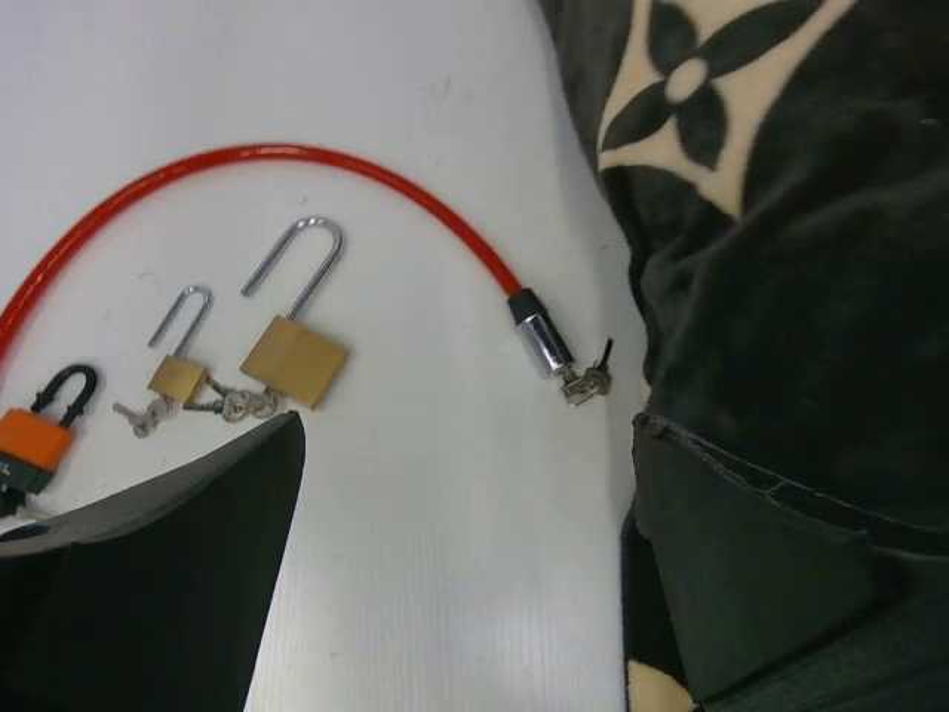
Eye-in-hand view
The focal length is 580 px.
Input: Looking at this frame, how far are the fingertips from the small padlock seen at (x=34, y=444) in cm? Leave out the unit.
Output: 33.6
